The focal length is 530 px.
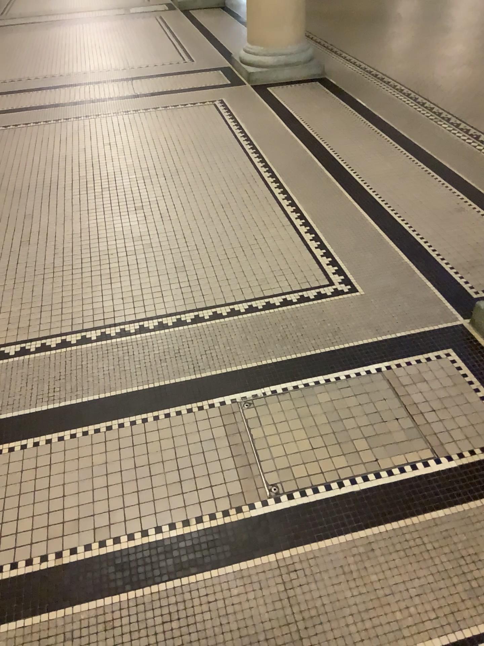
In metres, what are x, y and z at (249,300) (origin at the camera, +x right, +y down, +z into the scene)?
(0.04, -0.07, 2.38)

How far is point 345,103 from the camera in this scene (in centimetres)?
449

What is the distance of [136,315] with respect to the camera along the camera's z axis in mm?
2330

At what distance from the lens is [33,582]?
1.42 meters

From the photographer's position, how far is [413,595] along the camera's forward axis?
4.46 ft

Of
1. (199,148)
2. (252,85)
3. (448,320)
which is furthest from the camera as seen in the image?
(252,85)

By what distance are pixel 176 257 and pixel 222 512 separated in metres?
1.44

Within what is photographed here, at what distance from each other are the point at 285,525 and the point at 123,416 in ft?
2.25

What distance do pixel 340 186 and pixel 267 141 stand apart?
902 millimetres

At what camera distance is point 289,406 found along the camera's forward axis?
1.88 meters

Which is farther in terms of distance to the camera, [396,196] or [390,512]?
[396,196]

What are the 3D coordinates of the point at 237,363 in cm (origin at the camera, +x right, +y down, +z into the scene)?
(-2, 18, 206)

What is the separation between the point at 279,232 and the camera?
2.83 m

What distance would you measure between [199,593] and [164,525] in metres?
0.23

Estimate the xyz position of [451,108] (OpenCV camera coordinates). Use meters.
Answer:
(1.66, -1.64, 4.22)

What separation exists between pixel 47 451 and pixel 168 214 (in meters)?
1.65

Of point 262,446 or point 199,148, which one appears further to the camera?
point 199,148

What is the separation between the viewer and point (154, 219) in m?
3.00

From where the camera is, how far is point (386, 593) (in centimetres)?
137

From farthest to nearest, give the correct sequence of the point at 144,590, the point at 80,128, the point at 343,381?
the point at 80,128
the point at 343,381
the point at 144,590

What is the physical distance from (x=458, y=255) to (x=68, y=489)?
1.99 meters

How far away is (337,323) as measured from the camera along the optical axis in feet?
7.29

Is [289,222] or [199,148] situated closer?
[289,222]
